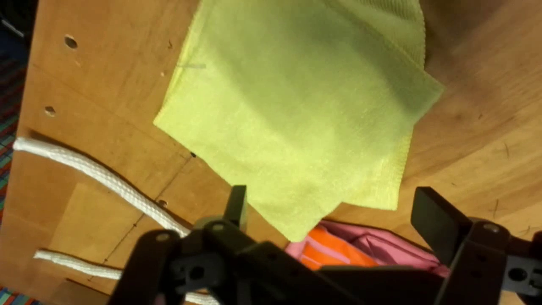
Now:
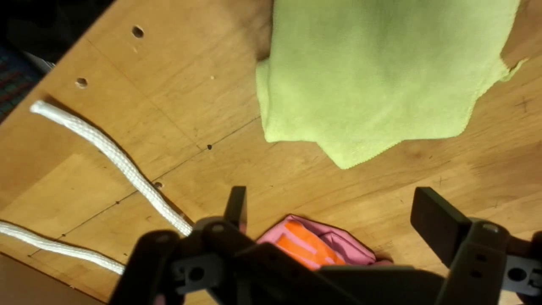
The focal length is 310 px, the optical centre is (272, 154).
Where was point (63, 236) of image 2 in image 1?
[106, 261]
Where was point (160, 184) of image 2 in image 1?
[164, 202]
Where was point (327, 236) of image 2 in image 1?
[362, 240]
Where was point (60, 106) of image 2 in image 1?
[43, 138]
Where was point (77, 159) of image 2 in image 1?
[83, 188]
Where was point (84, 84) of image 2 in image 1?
[53, 111]
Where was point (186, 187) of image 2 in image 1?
[189, 202]
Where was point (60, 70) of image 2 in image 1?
[27, 102]
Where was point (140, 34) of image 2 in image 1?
[74, 44]
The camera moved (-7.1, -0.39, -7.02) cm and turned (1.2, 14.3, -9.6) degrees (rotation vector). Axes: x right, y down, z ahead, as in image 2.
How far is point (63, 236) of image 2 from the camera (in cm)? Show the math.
In image 1: (106, 261)
Lens distortion: small
Corrected for the turn = (106, 261) rotated by (-1.2, -14.3, 9.6) degrees = (-35, 248)
Parallax in x = -35 - 63 = -98 px
Pixels from centre = -35 - 272 = -307 px
Depth = (focal length * move right - pixels from centre * move ahead) / parallax = (310 * (-7.1) - (-307) * (-7.02)) / (-98) = (-2201 - 2155.14) / (-98) = -4356.14 / (-98) = 44.5 cm
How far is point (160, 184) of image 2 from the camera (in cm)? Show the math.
In image 1: (164, 202)
Lens distortion: small
Corrected for the turn = (164, 202) rotated by (-1.2, -14.3, 9.6) degrees = (58, 187)
Parallax in x = 58 - 160 = -102 px
Pixels from centre = 58 - 272 = -214 px
Depth = (focal length * move right - pixels from centre * move ahead) / parallax = (310 * (-7.1) - (-214) * (-7.02)) / (-102) = (-2201 - 1502.28) / (-102) = -3703.28 / (-102) = 36.3 cm
